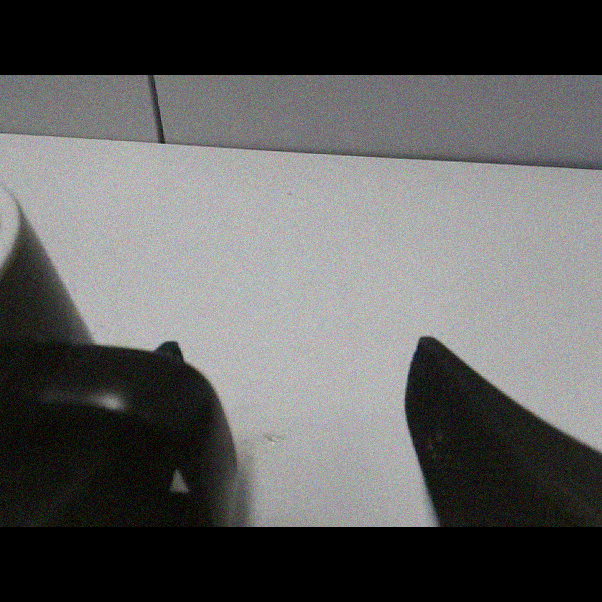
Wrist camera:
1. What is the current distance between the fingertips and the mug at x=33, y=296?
6.7cm
